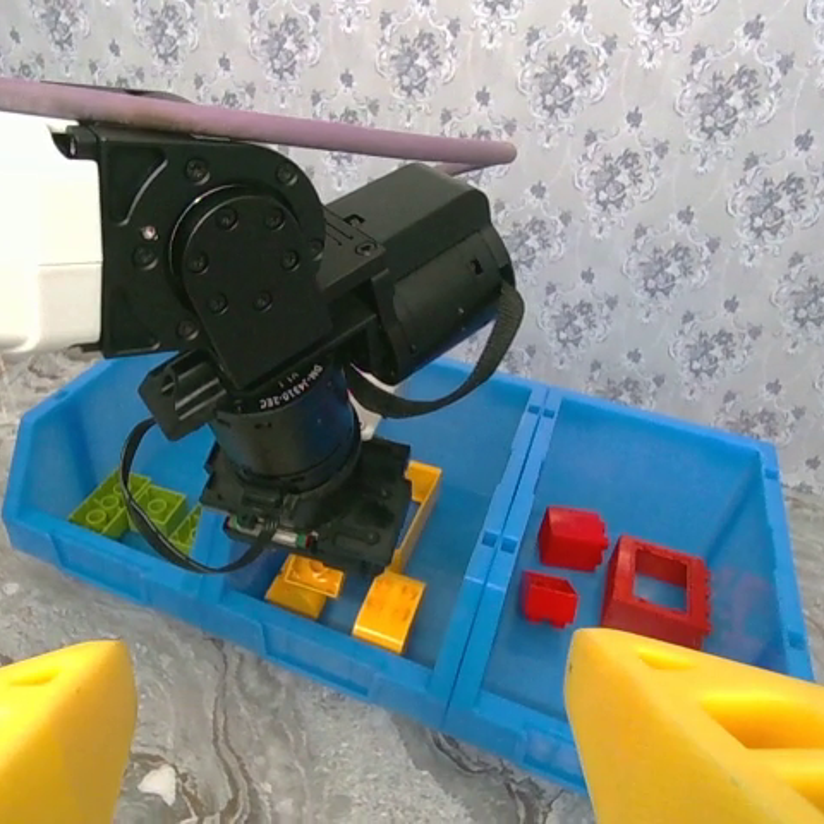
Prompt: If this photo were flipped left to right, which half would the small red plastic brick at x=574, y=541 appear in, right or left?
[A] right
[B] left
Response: [B]

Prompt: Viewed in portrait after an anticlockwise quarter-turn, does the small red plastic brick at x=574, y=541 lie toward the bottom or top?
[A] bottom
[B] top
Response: [B]

